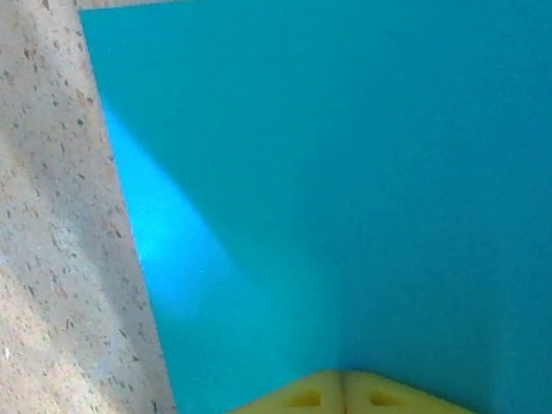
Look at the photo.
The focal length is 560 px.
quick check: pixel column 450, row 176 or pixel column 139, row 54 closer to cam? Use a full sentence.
Of the two, pixel column 450, row 176 and pixel column 139, row 54, the one nearest the camera is pixel column 450, row 176.
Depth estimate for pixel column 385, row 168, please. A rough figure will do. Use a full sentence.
The camera is separated from pixel column 385, row 168 by 3 in.
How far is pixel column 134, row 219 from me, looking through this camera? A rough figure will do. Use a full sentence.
The camera is separated from pixel column 134, row 219 by 5 in.
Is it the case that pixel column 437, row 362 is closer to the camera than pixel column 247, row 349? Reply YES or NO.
YES
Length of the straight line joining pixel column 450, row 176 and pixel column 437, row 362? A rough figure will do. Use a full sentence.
Measured in 3D, the distance from pixel column 450, row 176 to pixel column 437, row 362 is 1 in.
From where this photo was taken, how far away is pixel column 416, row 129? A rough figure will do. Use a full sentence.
The picture puts pixel column 416, row 129 at a depth of 3 in.
